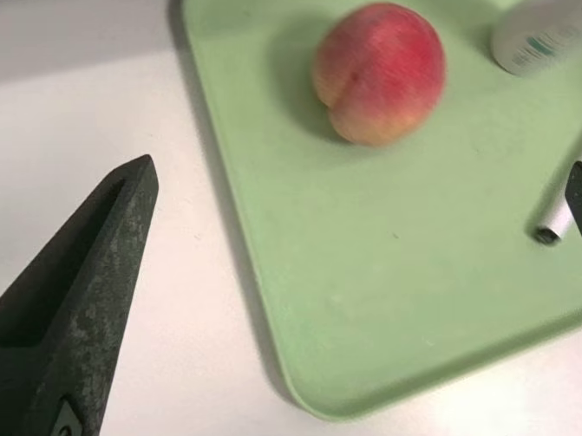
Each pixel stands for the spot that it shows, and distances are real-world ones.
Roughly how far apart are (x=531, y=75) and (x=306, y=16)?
15.7 centimetres

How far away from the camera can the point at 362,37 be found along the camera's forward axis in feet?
0.874

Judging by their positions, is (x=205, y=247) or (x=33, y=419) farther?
(x=205, y=247)

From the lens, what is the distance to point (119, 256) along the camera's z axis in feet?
0.326

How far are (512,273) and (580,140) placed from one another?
107 mm

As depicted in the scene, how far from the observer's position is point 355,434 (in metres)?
0.314

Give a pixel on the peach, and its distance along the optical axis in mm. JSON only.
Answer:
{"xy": [379, 72], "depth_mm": 263}

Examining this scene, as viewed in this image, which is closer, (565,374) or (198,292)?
(198,292)

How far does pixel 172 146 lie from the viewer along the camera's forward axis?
0.312 m

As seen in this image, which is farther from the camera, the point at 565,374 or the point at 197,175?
the point at 565,374

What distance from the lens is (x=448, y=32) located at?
355mm

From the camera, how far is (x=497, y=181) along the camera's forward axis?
349 millimetres

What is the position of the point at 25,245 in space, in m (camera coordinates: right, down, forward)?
(-0.135, 0.014, 0.290)

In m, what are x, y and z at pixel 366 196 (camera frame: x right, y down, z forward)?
(0.045, -0.013, 0.329)

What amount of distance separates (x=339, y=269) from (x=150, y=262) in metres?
0.104

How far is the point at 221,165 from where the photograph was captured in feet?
1.038

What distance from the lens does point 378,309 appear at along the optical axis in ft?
1.058

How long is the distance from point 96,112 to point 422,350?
227 millimetres
